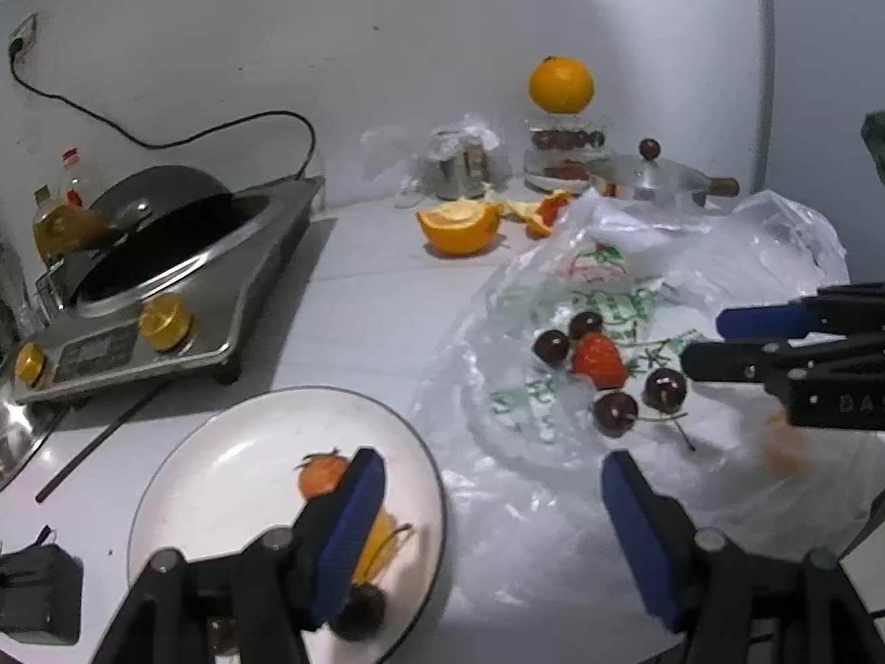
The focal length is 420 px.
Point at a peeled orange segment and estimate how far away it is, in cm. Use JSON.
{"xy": [460, 226], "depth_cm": 40.4}
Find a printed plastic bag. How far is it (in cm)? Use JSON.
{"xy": [517, 446], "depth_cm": 23.4}
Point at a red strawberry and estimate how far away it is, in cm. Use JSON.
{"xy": [595, 357], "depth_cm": 25.8}
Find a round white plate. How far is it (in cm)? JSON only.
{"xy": [227, 482], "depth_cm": 20.8}
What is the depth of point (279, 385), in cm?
29.2
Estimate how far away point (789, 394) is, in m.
0.112
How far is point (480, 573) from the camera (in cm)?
17.5
